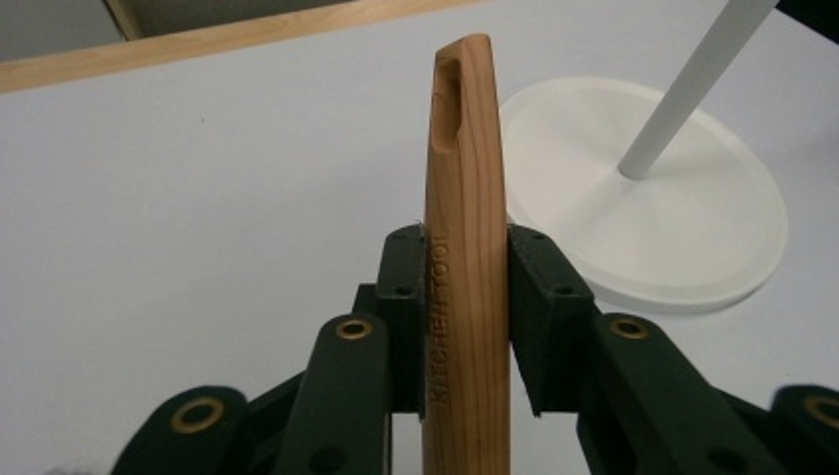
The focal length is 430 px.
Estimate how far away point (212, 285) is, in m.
0.236
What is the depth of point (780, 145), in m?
0.338
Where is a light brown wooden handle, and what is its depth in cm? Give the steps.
Pixel: (462, 246)
Edges: (428, 254), (505, 254)
Apparent size = 505 - 428 = 77 px
Physical size ≈ 1.6 cm
Distance from the camera = focal length × physical size / apparent size = 430 × 1.6 / 77 = 8.9 cm
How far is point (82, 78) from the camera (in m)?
0.341
